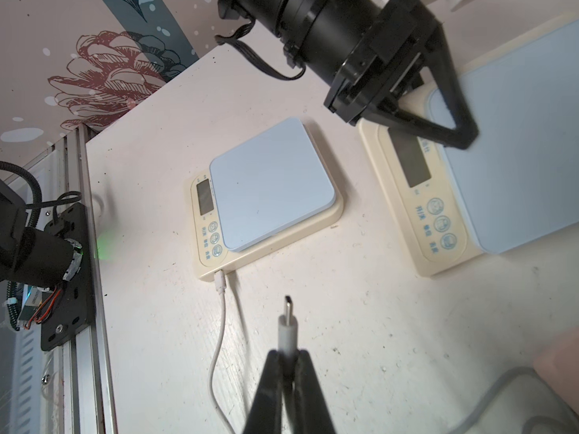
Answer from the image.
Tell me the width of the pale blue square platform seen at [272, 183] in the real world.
12.3 centimeters.

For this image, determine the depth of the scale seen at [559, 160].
18.0 centimeters.

